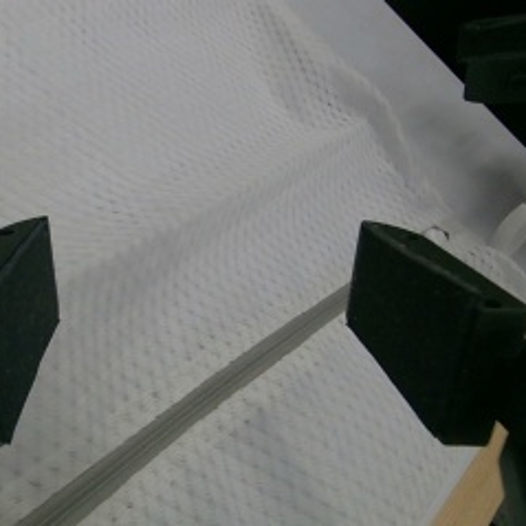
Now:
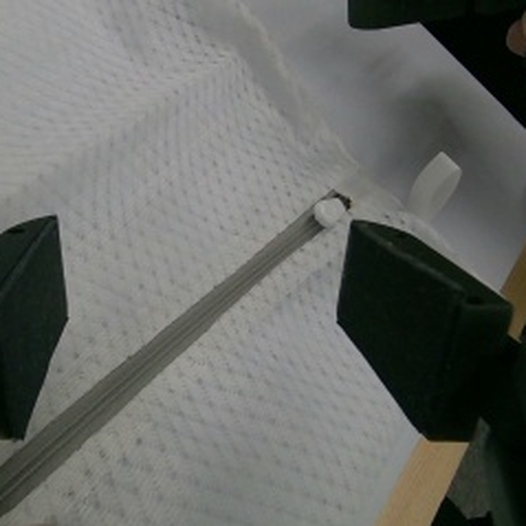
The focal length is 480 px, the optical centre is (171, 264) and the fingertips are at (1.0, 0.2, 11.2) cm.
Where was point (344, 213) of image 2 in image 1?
[446, 242]
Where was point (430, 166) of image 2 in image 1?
[513, 213]
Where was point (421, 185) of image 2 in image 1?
[505, 227]
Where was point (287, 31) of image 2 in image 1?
[398, 109]
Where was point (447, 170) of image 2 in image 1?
out of view
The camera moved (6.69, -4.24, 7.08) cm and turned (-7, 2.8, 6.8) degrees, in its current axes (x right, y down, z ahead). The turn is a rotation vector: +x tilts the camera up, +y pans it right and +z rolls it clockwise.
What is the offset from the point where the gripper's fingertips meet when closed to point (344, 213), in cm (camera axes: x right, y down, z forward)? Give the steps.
Same point in image 1: (446, 242)
Lens distortion: small
Corrected for the turn = (446, 242) rotated by (7, -2.8, -6.8) degrees = (412, 153)
Disparity in x = 412 - 344 = 68 px
Pixels from centre = 412 - 171 = 241 px
Depth = (focal length * move right - pixels from centre * move ahead) / disparity = (480 * 6.69 - 241 * 7.08) / 68 = (3211.2 - 1706.28) / 68 = 1504.92 / 68 = 22.1 cm
Right of the camera = (x - centre x) * depth / focal length = (344 - 171) * 22.1 / 480 = 8.0 cm
Down from the camera = (y - centre y) * depth / focal length = (213 - 264) * 22.1 / 480 = -2.3 cm
Offset = (right, down, depth) - fingertips = (8.0, -2.3, 22.1) - (1.0, 0.2, 11.2) = (7.0, -2.5, 10.9) cm
Between the fingers? no
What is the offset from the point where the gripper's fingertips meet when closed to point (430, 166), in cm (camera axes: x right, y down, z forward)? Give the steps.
Same point in image 1: (513, 213)
Lens distortion: small
Corrected for the turn = (513, 213) rotated by (7, -2.8, -6.8) degrees = (475, 117)
Disparity in y = 117 - 166 = -49 px
Pixels from centre = 117 - 264 = -147 px
Depth = (focal length * move down - pixels from centre * move ahead) / disparity = (480 * (-4.24) - (-147) * 7.08) / (-49) = (-2035.2 - (-1040.76)) / (-49) = -994.44 / (-49) = 20.3 cm
Right of the camera = (x - centre x) * depth / focal length = (430 - 171) * 20.3 / 480 = 11.0 cm
Down from the camera = (y - centre y) * depth / focal length = (166 - 264) * 20.3 / 480 = -4.1 cm
Offset = (right, down, depth) - fingertips = (11.0, -4.1, 20.3) - (1.0, 0.2, 11.2) = (10.0, -4.3, 9.1) cm
Between the fingers? no
